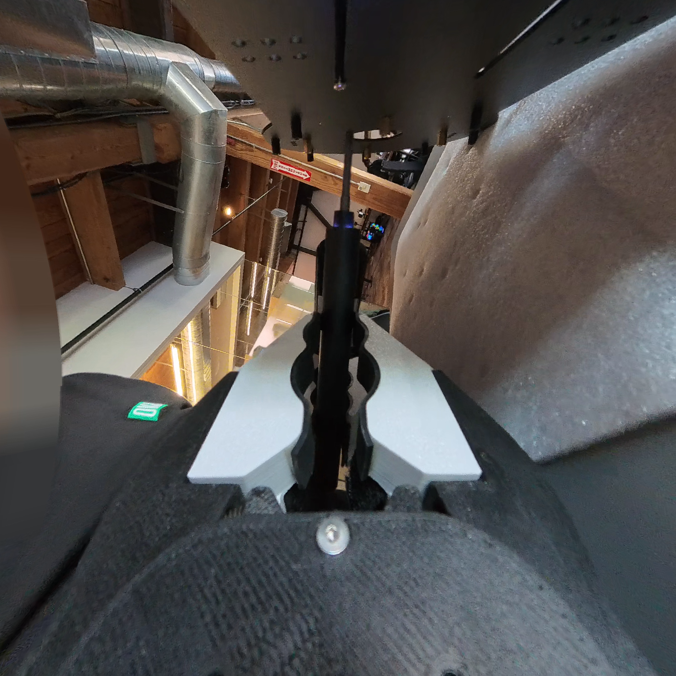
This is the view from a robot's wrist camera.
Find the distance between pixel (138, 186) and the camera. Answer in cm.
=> 313.6 centimetres
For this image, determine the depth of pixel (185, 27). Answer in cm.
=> 309.5 centimetres
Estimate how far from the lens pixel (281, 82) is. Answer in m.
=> 0.109 metres
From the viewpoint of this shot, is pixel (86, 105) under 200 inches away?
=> Yes
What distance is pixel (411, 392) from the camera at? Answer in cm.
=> 8.6 centimetres
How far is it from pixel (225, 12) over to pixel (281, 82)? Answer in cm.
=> 4.5 centimetres
